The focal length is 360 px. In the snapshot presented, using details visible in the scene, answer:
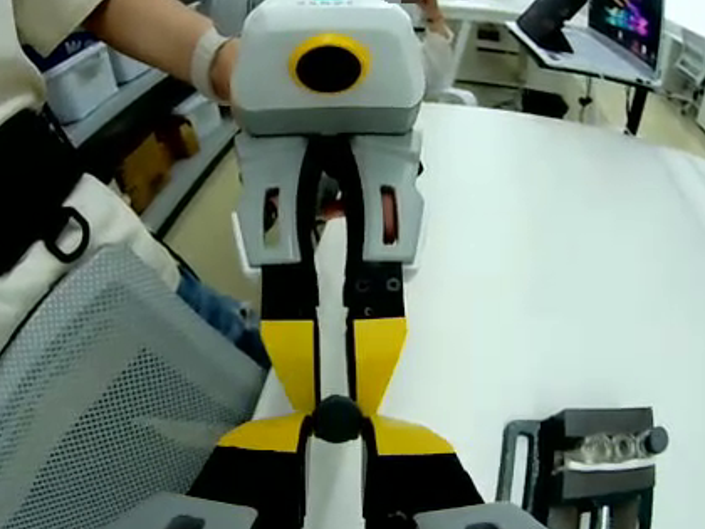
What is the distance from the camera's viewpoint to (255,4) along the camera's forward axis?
0.331 feet

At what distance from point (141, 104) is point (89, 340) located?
64.29 inches

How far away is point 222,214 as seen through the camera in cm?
152.7

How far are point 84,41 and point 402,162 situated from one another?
150.7 centimetres

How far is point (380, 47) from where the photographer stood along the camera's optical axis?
9.9 centimetres

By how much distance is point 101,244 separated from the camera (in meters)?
0.195

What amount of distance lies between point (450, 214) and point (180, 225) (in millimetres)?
1448

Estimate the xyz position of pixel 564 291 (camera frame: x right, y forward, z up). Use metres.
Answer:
(0.201, 0.293, -0.027)

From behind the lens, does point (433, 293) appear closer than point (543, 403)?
No

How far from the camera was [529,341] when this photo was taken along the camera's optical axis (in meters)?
0.266

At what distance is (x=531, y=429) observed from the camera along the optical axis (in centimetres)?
21.4

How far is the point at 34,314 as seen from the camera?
0.462 feet

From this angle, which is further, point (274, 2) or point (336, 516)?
point (336, 516)

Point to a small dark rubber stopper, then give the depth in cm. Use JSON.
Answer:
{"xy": [338, 417], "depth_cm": 11.8}

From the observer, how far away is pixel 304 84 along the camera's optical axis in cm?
11.0

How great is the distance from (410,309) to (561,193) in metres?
0.259

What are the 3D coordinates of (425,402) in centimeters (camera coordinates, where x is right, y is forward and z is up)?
(5.4, 24.4, -10.1)

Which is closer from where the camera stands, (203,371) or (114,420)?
(114,420)
